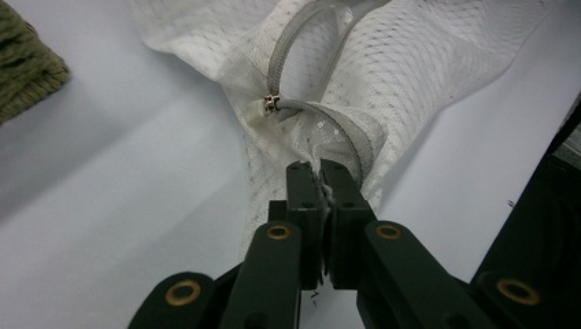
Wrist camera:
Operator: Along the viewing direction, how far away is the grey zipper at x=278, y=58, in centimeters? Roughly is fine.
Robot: about 13 centimeters
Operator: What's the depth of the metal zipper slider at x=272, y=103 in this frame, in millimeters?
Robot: about 125 millimeters
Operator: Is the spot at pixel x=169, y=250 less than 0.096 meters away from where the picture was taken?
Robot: no
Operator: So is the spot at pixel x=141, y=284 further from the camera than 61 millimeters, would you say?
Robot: yes
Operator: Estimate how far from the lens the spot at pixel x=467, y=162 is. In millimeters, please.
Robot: about 157 millimeters
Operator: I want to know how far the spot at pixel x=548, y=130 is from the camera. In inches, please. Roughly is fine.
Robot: about 7 inches
